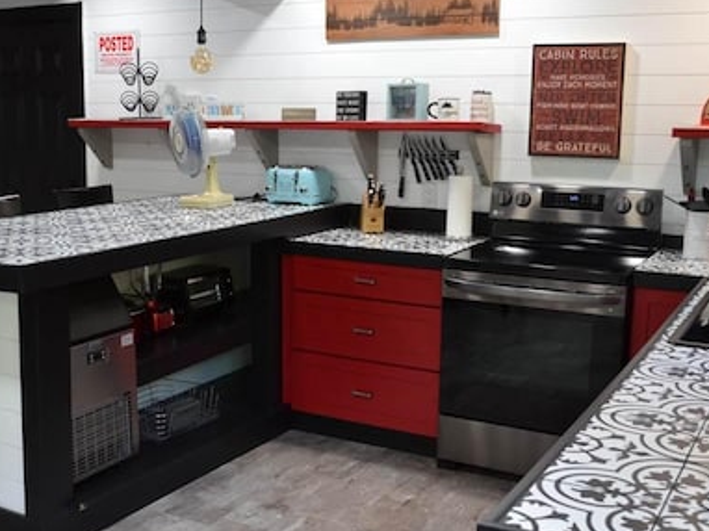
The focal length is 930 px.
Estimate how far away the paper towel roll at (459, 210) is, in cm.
443.0
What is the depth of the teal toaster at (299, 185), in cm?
475.8
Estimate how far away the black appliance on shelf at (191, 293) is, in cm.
434.4
